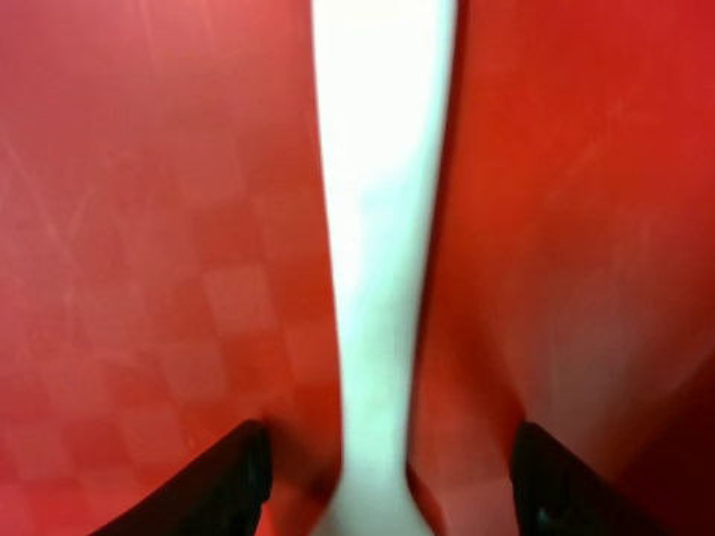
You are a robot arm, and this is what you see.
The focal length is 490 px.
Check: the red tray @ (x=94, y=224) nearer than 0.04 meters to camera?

No.

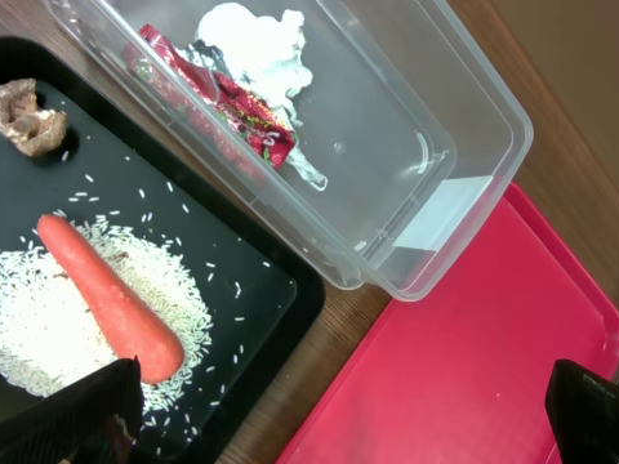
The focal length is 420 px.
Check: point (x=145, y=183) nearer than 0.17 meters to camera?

No.

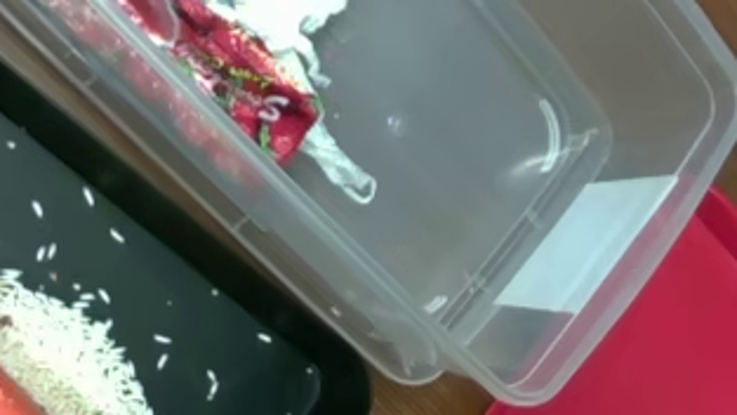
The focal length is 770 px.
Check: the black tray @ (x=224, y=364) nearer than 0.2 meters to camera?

No.

